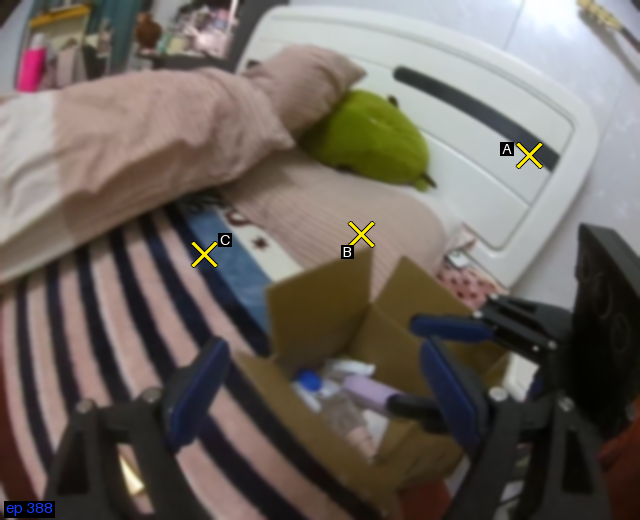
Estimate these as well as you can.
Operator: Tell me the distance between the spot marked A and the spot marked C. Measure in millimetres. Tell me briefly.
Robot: Best guess: 762 millimeters.
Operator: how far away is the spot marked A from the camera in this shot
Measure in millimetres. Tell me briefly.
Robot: I'd estimate 484 millimeters.
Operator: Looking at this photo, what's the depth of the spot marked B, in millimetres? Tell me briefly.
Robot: 450 millimeters.
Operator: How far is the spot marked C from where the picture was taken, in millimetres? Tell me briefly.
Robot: Its depth is about 429 millimeters.
